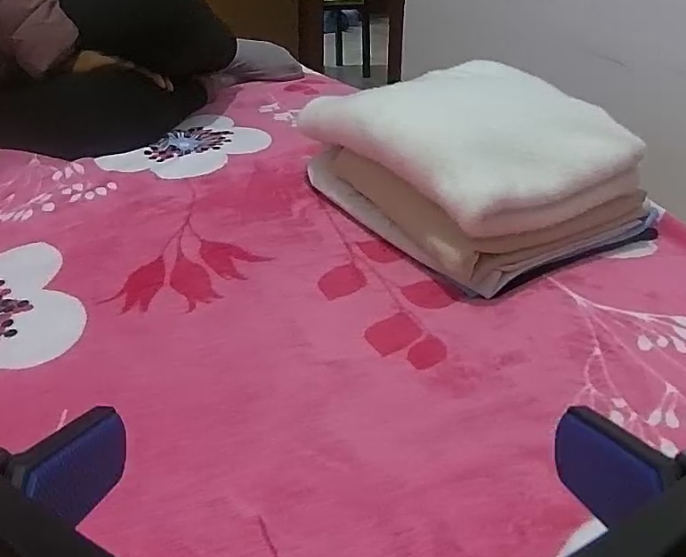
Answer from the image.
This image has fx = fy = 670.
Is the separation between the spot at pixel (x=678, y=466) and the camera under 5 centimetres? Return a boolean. false
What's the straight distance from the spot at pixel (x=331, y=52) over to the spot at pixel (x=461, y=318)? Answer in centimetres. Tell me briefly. Roughly 303.7 centimetres.
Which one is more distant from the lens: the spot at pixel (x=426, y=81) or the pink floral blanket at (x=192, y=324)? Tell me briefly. The spot at pixel (x=426, y=81) is farther.
